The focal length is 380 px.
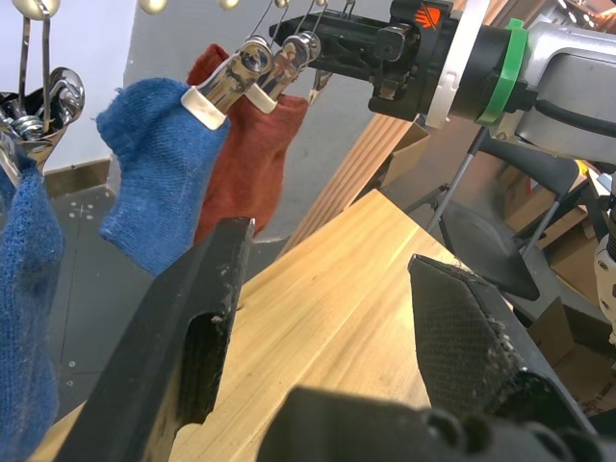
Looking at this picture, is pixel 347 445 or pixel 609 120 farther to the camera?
pixel 609 120

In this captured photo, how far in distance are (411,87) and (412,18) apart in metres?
0.033

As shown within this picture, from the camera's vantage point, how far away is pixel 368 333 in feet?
1.364

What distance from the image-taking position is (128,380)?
55mm

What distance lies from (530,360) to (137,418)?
2.42 inches

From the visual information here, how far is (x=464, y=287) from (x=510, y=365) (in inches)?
0.76

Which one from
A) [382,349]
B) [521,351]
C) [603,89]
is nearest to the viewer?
[521,351]

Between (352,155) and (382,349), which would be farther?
(352,155)

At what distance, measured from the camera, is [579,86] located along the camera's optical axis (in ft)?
0.580

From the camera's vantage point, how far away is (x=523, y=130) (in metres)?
0.201

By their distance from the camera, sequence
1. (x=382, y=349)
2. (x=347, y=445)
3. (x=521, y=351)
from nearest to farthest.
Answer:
1. (x=347, y=445)
2. (x=521, y=351)
3. (x=382, y=349)

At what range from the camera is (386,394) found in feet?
1.207

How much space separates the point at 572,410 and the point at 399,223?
0.555 meters

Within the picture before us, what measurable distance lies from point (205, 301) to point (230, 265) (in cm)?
1.1

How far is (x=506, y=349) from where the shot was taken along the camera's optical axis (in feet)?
0.208

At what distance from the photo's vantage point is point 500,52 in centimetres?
19.0

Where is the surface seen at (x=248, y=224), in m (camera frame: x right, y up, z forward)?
(-0.014, 0.001, 0.090)

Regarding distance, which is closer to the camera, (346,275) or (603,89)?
(603,89)

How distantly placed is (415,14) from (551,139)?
0.095m

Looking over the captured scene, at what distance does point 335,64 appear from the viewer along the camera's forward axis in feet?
0.681

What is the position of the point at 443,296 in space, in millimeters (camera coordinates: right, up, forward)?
(30, -15, 84)

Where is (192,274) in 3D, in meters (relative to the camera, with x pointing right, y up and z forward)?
(-0.022, -0.009, 0.071)

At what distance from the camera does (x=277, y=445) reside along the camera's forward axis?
43mm
